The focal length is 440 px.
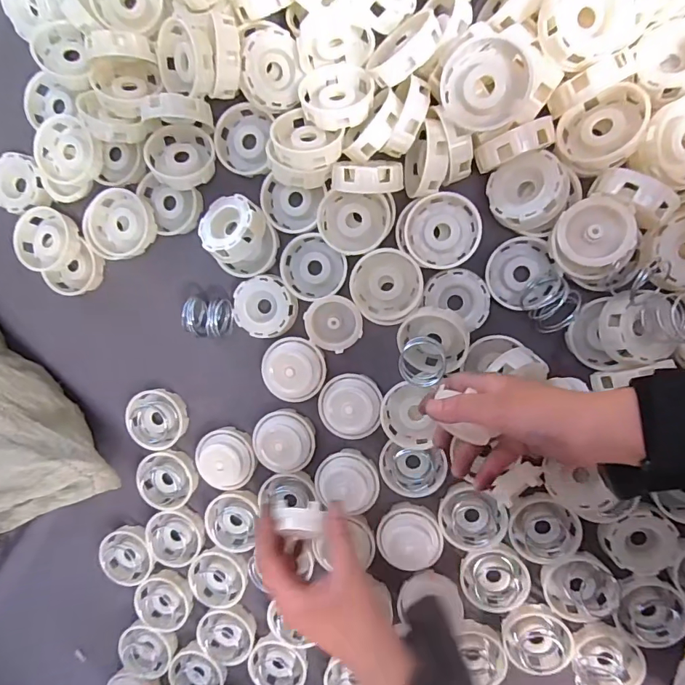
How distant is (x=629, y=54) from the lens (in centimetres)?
33.0

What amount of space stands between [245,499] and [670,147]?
47.7 cm

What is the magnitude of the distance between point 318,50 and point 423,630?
18.55 inches

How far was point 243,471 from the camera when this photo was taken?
17.05 inches

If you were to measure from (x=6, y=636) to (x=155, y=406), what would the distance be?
1.284ft

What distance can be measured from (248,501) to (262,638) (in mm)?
155

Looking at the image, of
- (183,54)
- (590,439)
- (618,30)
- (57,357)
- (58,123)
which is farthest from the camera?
(57,357)

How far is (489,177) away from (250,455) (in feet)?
1.111

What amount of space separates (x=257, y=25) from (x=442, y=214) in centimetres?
22.5

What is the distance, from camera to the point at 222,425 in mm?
454

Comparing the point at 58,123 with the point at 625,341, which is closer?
the point at 625,341

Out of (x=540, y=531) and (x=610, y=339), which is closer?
(x=610, y=339)

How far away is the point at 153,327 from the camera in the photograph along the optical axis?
0.464 metres

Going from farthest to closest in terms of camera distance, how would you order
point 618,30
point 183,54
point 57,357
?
1. point 57,357
2. point 183,54
3. point 618,30

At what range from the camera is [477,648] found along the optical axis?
428 mm

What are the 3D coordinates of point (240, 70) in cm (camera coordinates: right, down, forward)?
(-8.4, -22.5, 36.1)

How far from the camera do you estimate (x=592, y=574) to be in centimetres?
40.4

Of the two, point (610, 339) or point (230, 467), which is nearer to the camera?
point (610, 339)

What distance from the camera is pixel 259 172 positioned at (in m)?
0.417

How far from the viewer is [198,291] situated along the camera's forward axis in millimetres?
449

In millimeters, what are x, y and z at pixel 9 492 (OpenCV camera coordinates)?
(-292, 131, 383)

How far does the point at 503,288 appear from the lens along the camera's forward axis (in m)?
0.393

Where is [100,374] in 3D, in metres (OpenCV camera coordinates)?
(-0.266, 0.036, 0.482)
